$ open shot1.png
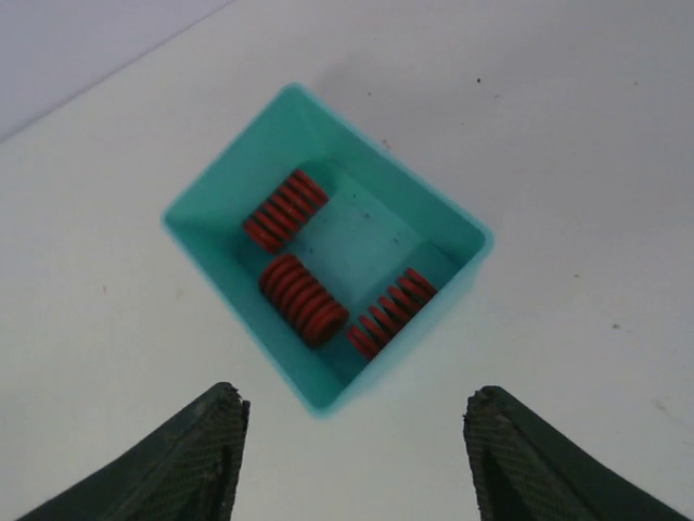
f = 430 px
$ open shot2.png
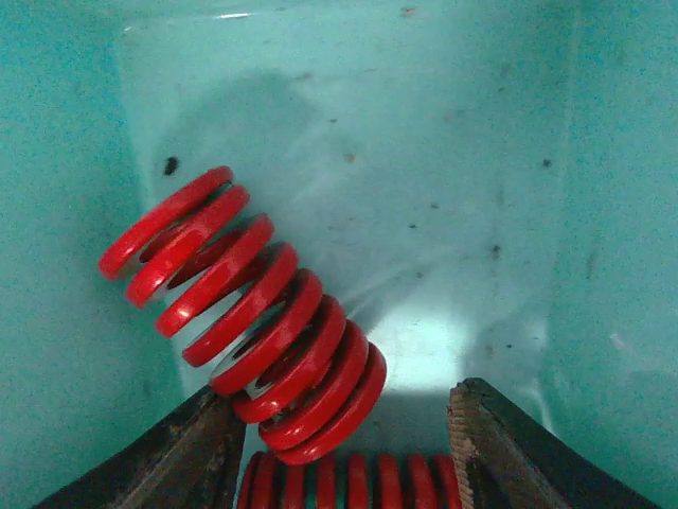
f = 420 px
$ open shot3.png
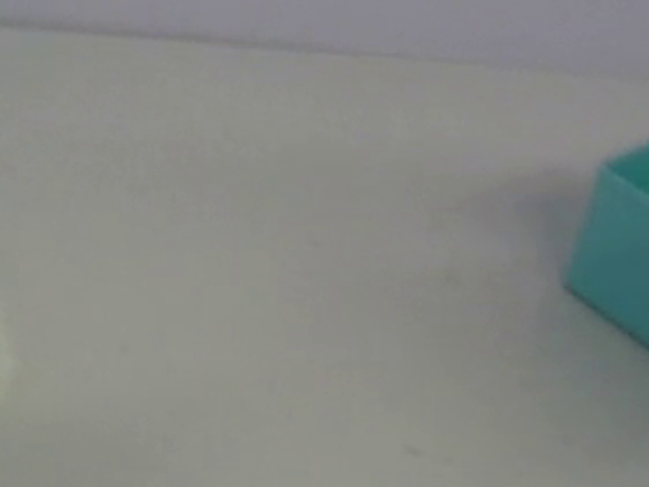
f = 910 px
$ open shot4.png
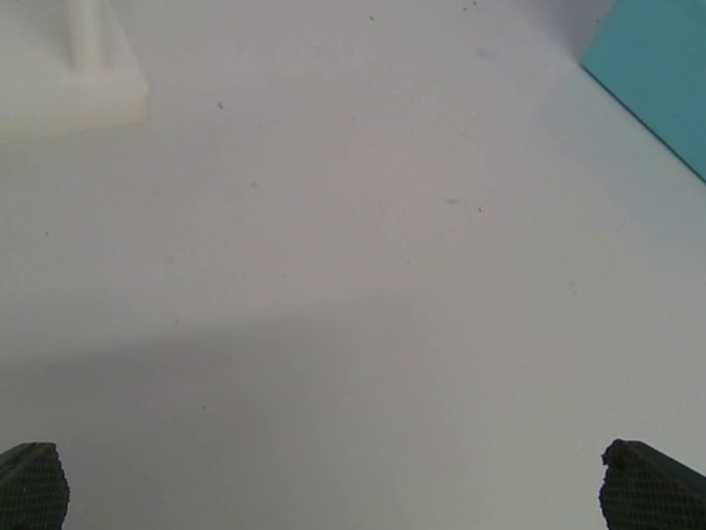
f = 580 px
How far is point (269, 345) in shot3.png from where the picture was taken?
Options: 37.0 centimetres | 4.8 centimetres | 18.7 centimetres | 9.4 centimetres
37.0 centimetres
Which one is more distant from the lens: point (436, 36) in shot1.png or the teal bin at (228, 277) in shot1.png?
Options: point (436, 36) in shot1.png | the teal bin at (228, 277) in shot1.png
point (436, 36) in shot1.png
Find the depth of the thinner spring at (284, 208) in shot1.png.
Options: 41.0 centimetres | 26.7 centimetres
26.7 centimetres
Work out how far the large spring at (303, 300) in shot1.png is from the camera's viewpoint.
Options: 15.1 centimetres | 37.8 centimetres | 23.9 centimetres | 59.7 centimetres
23.9 centimetres
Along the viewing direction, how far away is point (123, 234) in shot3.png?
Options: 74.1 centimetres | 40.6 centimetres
40.6 centimetres
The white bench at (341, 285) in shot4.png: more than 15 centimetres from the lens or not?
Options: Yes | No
Yes
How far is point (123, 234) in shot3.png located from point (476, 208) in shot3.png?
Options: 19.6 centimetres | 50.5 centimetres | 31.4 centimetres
19.6 centimetres
